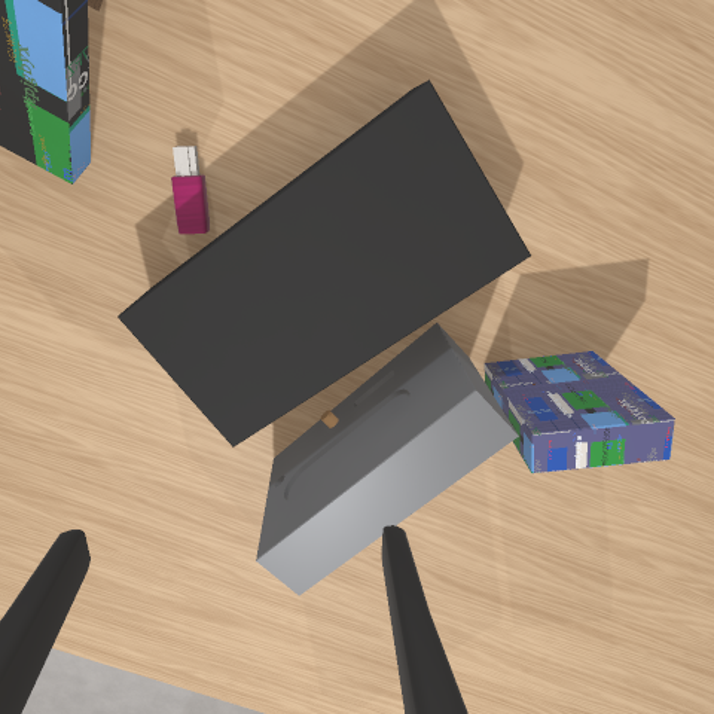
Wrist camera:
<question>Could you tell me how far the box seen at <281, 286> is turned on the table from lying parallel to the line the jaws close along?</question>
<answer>35°</answer>
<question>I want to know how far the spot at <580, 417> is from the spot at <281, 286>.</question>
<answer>6.4 inches</answer>
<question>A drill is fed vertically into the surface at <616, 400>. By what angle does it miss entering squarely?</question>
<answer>90°</answer>
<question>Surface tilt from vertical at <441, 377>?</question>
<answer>0°</answer>
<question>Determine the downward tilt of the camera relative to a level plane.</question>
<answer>68°</answer>
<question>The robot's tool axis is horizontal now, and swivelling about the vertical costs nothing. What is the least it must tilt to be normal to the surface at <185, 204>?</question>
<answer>89°</answer>
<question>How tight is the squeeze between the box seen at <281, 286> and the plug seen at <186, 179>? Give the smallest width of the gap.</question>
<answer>0.2 inches</answer>
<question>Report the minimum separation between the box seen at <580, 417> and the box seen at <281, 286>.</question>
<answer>2.6 inches</answer>
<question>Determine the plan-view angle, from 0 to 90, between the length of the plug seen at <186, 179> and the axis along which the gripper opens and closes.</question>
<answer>88°</answer>
